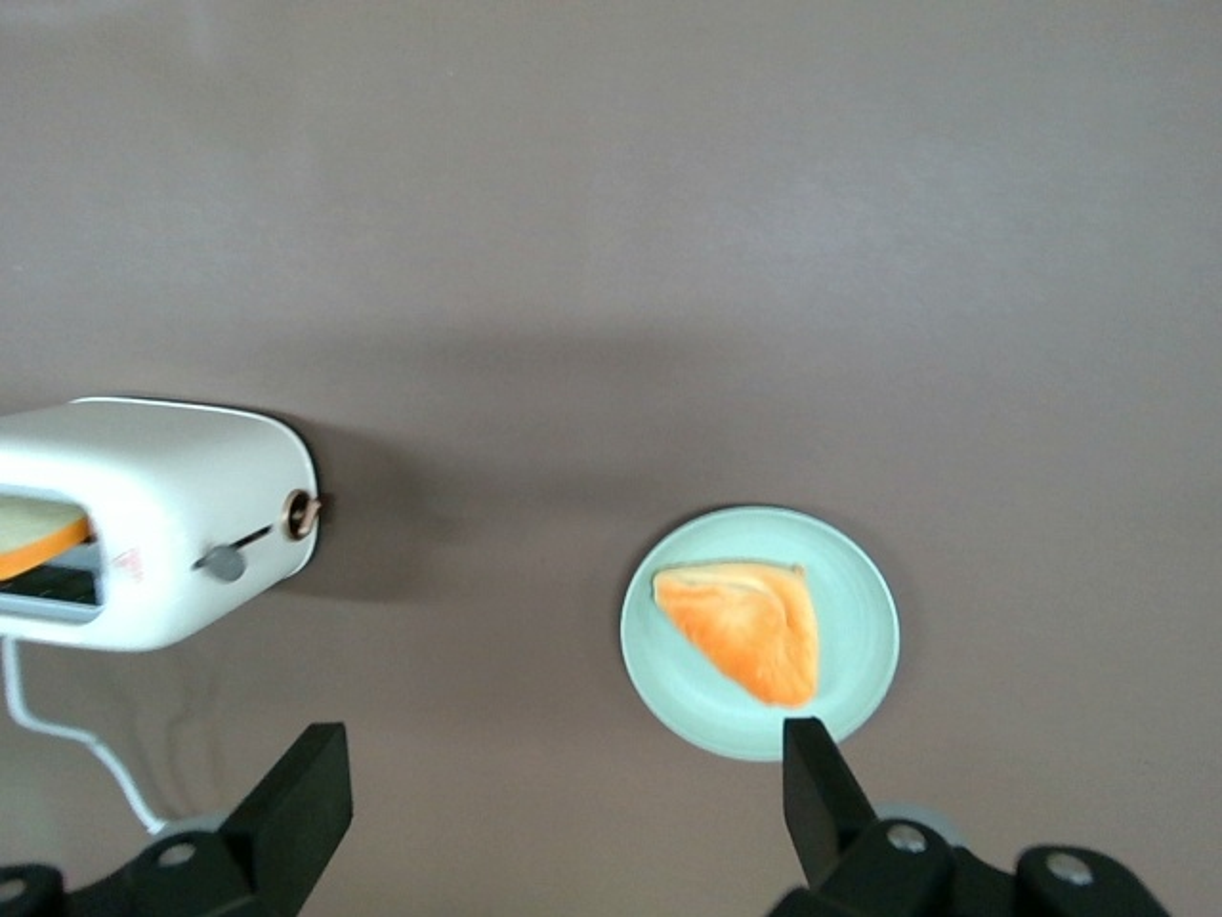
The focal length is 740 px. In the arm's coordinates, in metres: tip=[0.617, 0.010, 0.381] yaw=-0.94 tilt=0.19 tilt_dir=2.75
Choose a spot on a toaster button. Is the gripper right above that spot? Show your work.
Toaster button: pixel (224, 562)
Spot straight below the gripper: (697, 412)
Error right in the picture ≈ -0.274 m
Error up in the picture ≈ -0.070 m
Picture right, in the arm's axes = (cos(yaw), sin(yaw)) = (cos(-0.94), sin(-0.94)) = (0.590, -0.808)
Picture up, in the arm's axes = (-sin(yaw), cos(yaw)) = (0.808, 0.590)
Move = error right × picture right + error up × picture up = -0.274 × (0.590, -0.808) + (-0.070) × (0.808, 0.590) = (-0.218, 0.180) m
New position = tip + move = (0.617, 0.010) + (-0.218, 0.180) = (0.399, 0.190) m
Length of the move = √((-0.218)² + 0.180²) = 0.283 m
Lined up (within 0.02 m)? 0.283 ≥ 0.02, so no
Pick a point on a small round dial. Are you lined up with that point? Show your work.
Small round dial: pixel (300, 512)
Spot straight below the gripper: (697, 412)
Error right in the picture ≈ -0.289 m
Error up in the picture ≈ -0.070 m
Picture right, in the arm's axes = (cos(yaw), sin(yaw)) = (cos(-0.94), sin(-0.94)) = (0.590, -0.808)
Picture up, in the arm's axes = (-sin(yaw), cos(yaw)) = (0.808, 0.590)
Move = error right × picture right + error up × picture up = -0.289 × (0.590, -0.808) + (-0.070) × (0.808, 0.590) = (-0.227, 0.192) m
New position = tip + move = (0.617, 0.010) + (-0.227, 0.192) = (0.390, 0.202) m
Length of the move = √((-0.227)² + 0.192²) = 0.297 m
Lined up (within 0.02 m)? 0.297 ≥ 0.02, so no
